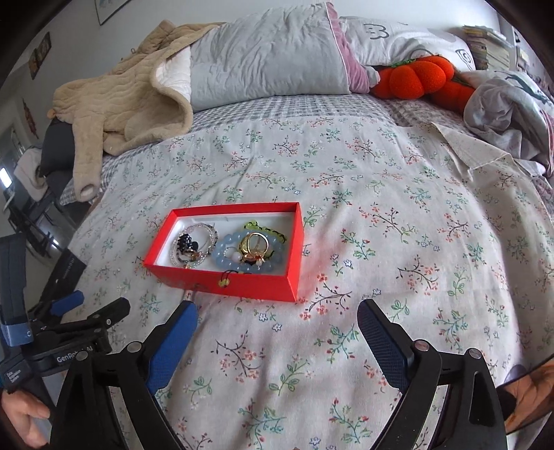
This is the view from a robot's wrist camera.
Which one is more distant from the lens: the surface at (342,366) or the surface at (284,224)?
The surface at (284,224).
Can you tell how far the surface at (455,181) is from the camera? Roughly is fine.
Around 29 cm.
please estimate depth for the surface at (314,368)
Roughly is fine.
Around 17 cm.
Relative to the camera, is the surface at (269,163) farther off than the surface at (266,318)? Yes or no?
Yes.
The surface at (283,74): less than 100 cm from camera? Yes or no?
Yes.
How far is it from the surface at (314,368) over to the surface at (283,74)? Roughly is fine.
Around 74 cm.
